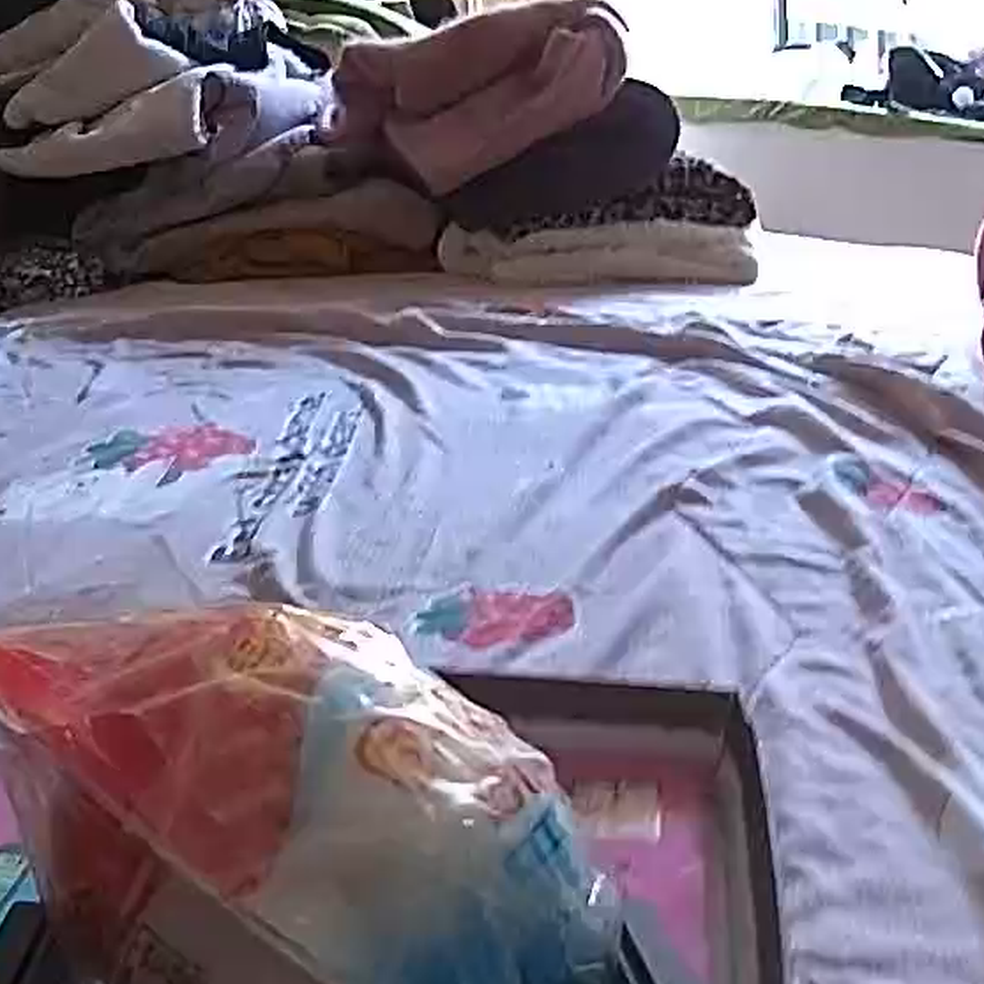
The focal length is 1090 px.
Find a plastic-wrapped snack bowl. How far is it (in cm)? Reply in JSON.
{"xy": [311, 871], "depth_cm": 9.1}
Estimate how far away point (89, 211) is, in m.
1.359
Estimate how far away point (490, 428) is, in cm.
69.9
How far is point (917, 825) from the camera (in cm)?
33.6
